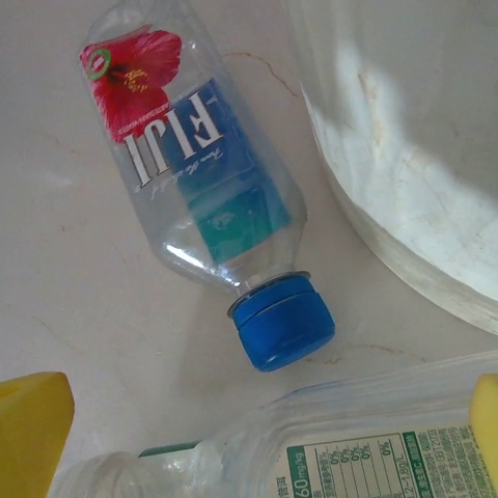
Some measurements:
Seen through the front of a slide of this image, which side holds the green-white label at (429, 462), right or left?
right
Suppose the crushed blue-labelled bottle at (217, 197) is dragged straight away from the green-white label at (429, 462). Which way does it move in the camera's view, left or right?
left
